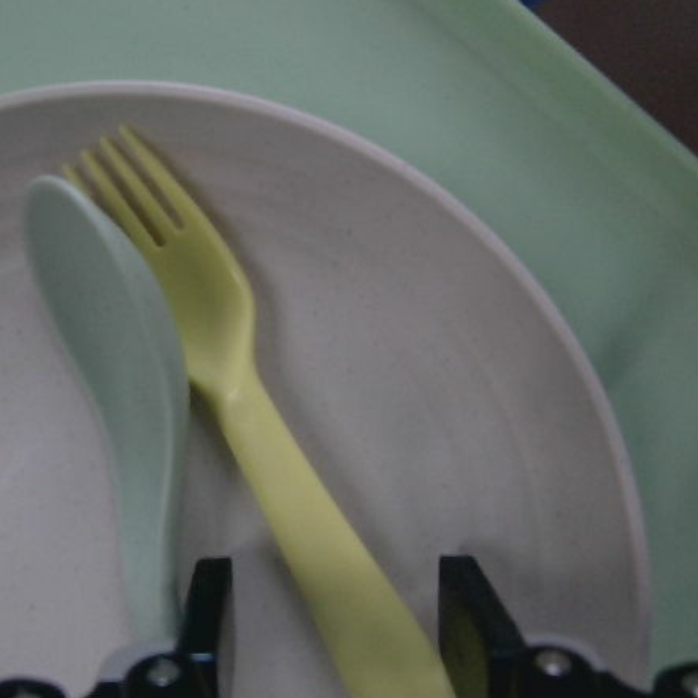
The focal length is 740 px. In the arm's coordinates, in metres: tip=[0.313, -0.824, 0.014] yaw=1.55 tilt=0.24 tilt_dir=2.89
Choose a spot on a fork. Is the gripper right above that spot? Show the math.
Fork: pixel (389, 662)
Spot straight below the gripper: (334, 599)
Gap right in the image ~ 0.010 m
Gap up in the image ~ -0.013 m
Image right, in the arm's axes = (cos(yaw), sin(yaw)) = (cos(1.55), sin(1.55)) = (0.021, 1.000)
Image up, in the arm's axes = (-sin(yaw), cos(yaw)) = (-1.000, 0.021)
Move = gap right * image right + gap up * image up = 0.010 * (0.021, 1.000) + (-0.013) * (-1.000, 0.021) = (0.013, 0.010) m
Goal = tip + move = (0.313, -0.824) + (0.013, 0.010) = (0.326, -0.814) m
Length of the move = sqrt(0.013**2 + 0.010**2) = 0.016 m
Lined up (within 0.02 m)? 0.016 < 0.02, so yes
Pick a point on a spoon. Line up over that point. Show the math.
Spoon: pixel (103, 294)
Spot straight below the gripper: (334, 599)
Gap right in the image ~ -0.051 m
Gap up in the image ~ 0.068 m
Image right, in the arm's axes = (cos(yaw), sin(yaw)) = (cos(1.55), sin(1.55)) = (0.021, 1.000)
Image up, in the arm's axes = (-sin(yaw), cos(yaw)) = (-1.000, 0.021)
Move = gap right * image right + gap up * image up = -0.051 * (0.021, 1.000) + 0.068 * (-1.000, 0.021) = (-0.069, -0.050) m
Goal = tip + move = (0.313, -0.824) + (-0.069, -0.050) = (0.244, -0.874) m
Length of the move = sqrt((-0.069)**2 + (-0.050)**2) = 0.085 m
Lined up before moving (within 0.02 m)? 0.085 >= 0.02, so no
